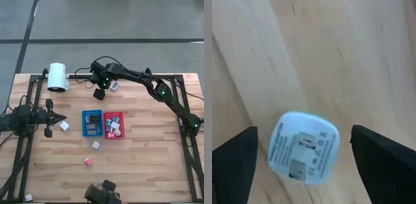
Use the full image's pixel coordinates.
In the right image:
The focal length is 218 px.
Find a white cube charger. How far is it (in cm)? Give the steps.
Location: (303, 148)
Endpoints: (294, 179), (313, 115)
Span in the image = sqrt((313 - 294)^2 + (179 - 115)^2) = 67 px
Real span: about 3.5 cm
Depth = focal length * real span / span in the image = 218 * 3.5 / 67 = 11.4 cm
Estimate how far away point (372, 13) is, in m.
0.122
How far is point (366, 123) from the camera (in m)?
0.127
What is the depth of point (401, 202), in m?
0.069
